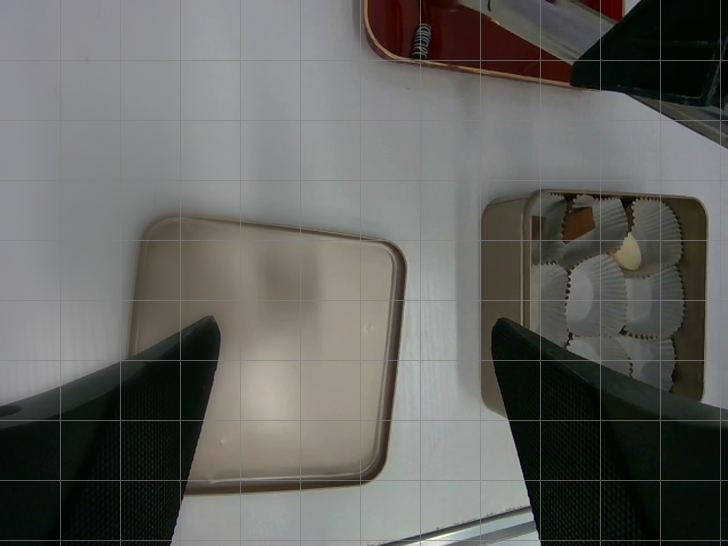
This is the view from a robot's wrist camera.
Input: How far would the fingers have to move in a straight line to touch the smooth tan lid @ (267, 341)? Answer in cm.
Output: Approximately 18.3 centimeters.
